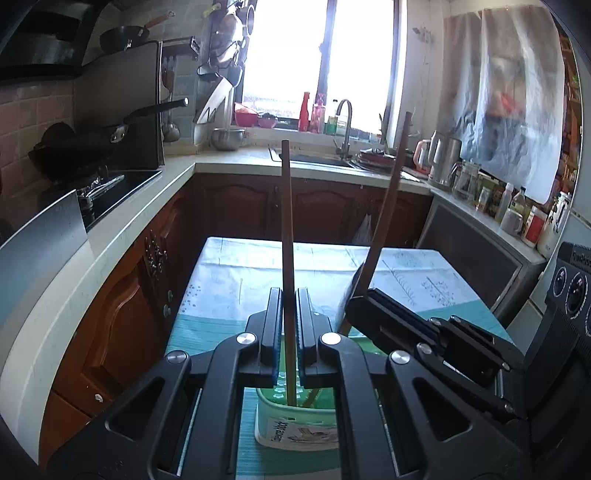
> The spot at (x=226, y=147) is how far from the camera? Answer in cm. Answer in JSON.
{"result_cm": 121.8}
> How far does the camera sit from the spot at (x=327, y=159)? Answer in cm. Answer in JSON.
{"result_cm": 127.2}
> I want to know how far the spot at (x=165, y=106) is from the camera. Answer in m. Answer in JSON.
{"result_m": 0.558}
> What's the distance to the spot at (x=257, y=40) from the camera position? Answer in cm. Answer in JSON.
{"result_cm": 123.6}
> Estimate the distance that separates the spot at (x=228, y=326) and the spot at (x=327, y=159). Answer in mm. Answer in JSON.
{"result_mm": 1131}
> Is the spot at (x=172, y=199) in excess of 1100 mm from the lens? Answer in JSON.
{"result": false}
